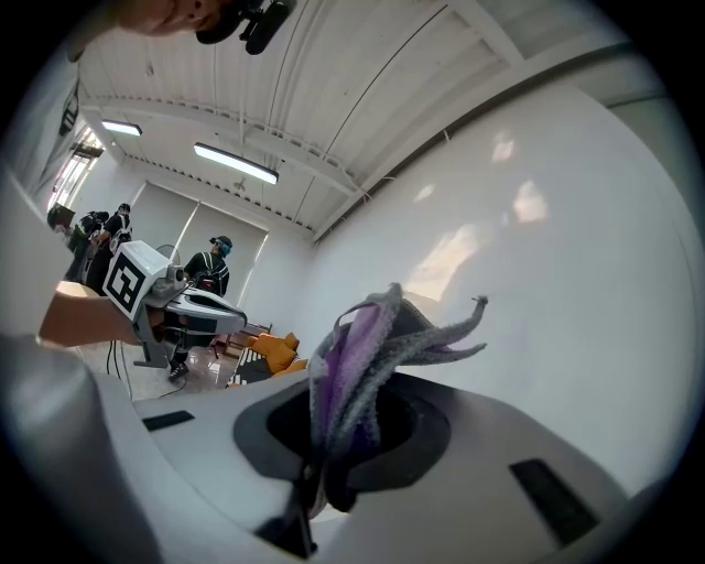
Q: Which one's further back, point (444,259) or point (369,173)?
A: point (369,173)
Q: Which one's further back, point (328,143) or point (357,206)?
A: point (357,206)
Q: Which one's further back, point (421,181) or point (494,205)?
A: point (421,181)
